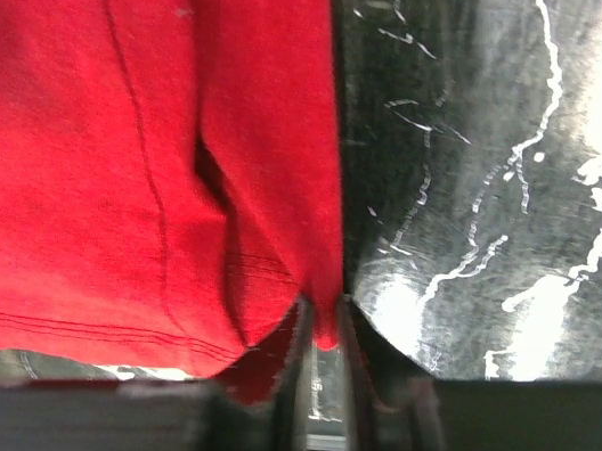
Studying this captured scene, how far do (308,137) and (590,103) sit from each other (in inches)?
2.74

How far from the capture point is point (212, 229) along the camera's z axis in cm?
13.3

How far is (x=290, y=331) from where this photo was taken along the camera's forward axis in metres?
0.107

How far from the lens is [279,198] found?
12.5 cm

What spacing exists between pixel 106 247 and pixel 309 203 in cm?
6.5

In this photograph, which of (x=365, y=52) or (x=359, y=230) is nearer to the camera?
(x=365, y=52)

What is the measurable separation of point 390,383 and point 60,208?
4.35 inches

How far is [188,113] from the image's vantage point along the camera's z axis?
0.372 feet

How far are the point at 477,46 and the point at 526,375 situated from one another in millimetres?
119

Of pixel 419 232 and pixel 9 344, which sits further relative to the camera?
pixel 9 344

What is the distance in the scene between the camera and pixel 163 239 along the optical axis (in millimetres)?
136

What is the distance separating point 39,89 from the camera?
11.6cm

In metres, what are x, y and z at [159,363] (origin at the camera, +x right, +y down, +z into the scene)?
(-0.056, 0.054, 0.176)

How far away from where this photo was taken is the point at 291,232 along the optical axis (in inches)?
5.11

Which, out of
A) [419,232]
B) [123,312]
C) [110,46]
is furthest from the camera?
[123,312]

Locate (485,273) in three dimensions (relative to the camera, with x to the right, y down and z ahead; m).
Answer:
(0.058, 0.015, 0.136)

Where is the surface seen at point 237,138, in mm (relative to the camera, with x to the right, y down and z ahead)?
(-16, -22, 117)

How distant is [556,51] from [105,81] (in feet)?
0.350

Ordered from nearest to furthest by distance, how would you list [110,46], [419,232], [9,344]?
[110,46] < [419,232] < [9,344]

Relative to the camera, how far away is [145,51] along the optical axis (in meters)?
0.107

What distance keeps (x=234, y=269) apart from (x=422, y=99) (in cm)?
7.4

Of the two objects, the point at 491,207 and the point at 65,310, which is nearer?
the point at 491,207

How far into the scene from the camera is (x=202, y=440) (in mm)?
38
